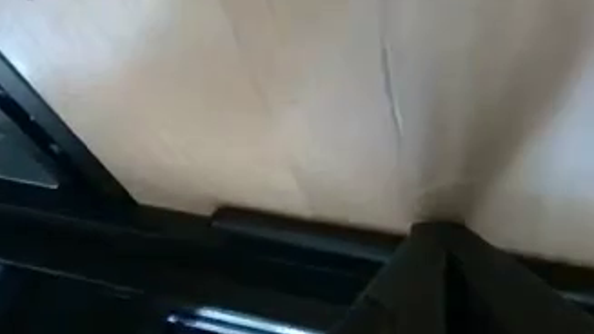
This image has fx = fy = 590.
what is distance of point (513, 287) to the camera 7.4 centimeters
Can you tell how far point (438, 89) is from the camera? 7.8 centimeters
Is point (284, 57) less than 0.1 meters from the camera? yes
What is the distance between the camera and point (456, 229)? 9.8 centimeters
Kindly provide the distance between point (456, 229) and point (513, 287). 2.4 centimeters
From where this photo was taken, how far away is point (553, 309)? 6.8 centimeters
